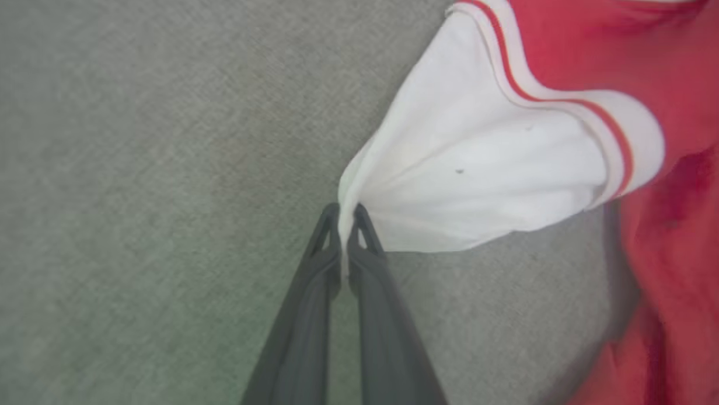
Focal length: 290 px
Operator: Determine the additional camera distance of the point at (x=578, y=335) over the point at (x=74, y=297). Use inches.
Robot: approximately 0.9 inches
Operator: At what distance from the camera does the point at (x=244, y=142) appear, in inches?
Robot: approximately 4.4 inches
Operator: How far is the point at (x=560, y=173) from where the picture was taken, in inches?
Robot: approximately 4.1 inches
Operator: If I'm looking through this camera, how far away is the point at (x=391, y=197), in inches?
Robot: approximately 4.2 inches
